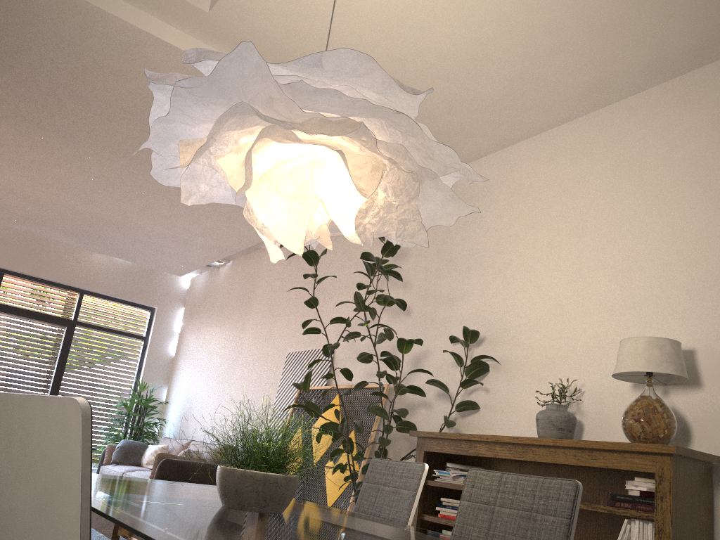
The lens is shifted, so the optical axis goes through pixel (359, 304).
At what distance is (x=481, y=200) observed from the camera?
5.19 metres

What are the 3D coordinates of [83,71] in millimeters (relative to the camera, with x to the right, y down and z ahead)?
(-2058, -1732, 4630)

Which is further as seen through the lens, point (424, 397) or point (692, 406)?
point (424, 397)

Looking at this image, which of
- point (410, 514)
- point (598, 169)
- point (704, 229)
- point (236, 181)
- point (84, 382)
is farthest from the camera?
point (84, 382)

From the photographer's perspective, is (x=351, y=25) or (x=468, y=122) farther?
(x=468, y=122)

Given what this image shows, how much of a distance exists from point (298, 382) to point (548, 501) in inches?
200

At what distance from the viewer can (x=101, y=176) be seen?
6509 millimetres

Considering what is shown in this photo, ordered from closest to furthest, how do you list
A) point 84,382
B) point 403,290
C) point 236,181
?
point 236,181
point 403,290
point 84,382

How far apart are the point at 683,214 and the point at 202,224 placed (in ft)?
17.7

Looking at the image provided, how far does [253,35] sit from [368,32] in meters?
0.79

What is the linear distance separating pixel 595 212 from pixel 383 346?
7.51 feet

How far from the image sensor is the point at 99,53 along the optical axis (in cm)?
438

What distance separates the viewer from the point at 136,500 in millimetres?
1571

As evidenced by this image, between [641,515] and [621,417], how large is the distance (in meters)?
0.54

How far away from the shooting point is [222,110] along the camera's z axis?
5.69ft

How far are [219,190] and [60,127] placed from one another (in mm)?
4144

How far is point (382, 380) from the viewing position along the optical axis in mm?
5638

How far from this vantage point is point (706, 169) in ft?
12.1

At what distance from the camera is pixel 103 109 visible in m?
5.14

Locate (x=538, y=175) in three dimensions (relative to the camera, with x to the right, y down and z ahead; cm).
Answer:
(137, -98, 475)

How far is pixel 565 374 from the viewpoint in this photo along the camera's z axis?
13.5ft

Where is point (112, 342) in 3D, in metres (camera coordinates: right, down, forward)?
(-3.88, 0.60, 9.76)

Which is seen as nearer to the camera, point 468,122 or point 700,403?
point 700,403
